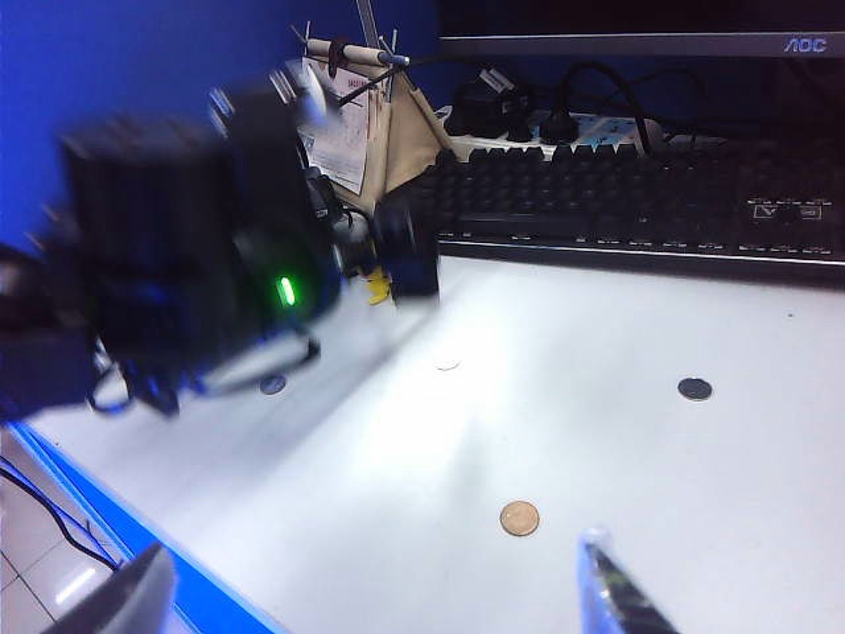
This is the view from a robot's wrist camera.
How far do I need to slide sideways to line up with the coin? Tell me briefly. -> Around 5.2 centimeters right.
Is the coin still farther away than 40 centimeters along the line the tool tip is pointing? Write 1 for yes and 0 for no. -> 0
